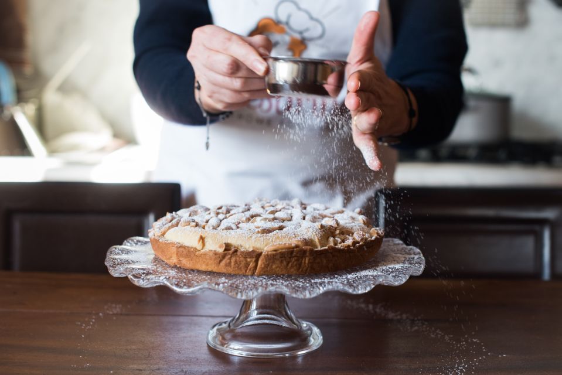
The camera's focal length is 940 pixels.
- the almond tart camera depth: 96.3cm
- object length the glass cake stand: 31.8cm
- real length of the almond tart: 24.2cm
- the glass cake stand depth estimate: 103.0cm
